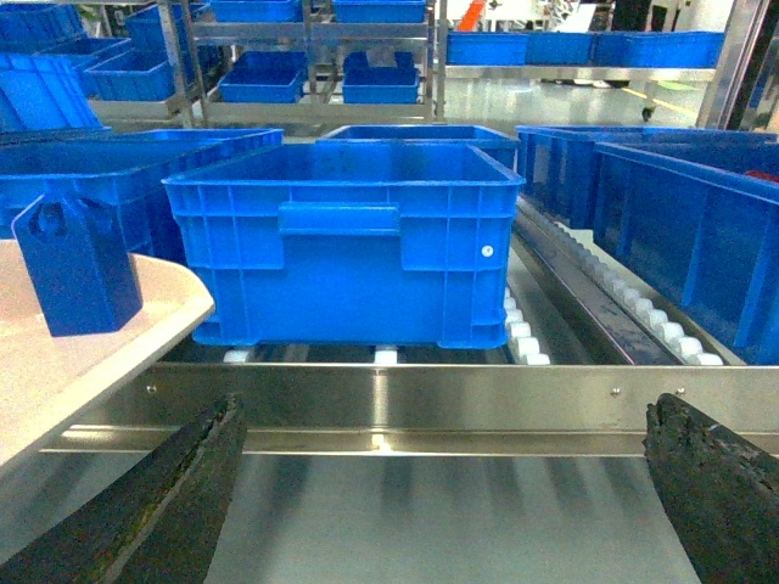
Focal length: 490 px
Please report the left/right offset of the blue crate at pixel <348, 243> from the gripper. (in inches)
Approximately 2.4 inches left.
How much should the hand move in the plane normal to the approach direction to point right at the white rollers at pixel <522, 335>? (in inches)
Go 4.4 inches right and 8.3 inches down.
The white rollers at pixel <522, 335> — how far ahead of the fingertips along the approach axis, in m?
0.341 meters along the approach axis.
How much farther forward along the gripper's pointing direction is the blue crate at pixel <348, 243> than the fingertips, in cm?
32.8 centimeters along the approach axis.
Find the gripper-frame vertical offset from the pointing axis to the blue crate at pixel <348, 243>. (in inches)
It's 4.1 inches down.
